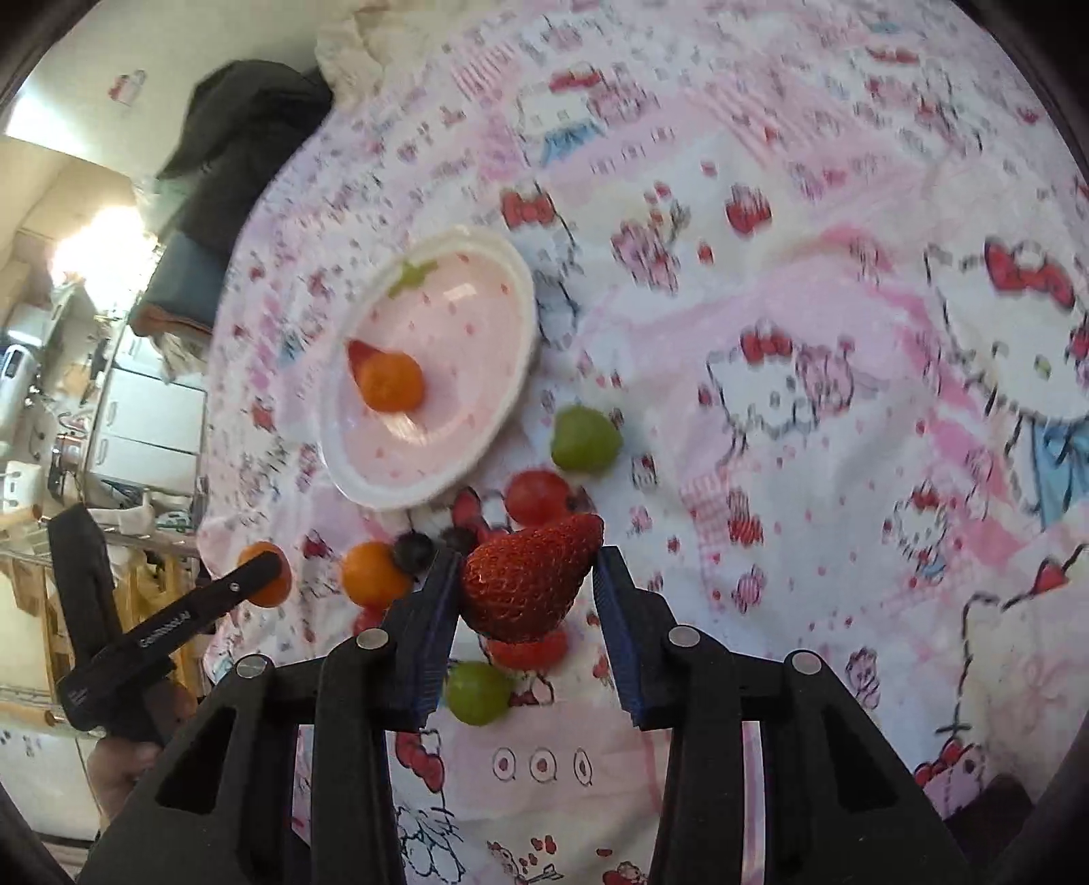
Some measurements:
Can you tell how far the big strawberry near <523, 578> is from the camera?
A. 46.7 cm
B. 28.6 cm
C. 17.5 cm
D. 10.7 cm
D.
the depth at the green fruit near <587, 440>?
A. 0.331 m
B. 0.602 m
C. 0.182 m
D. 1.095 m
C.
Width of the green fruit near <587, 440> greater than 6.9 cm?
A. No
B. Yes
A.
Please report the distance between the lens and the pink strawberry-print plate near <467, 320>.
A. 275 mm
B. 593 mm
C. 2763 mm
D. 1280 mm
A.
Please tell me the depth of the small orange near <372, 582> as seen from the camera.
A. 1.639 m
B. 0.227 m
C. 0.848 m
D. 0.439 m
B.
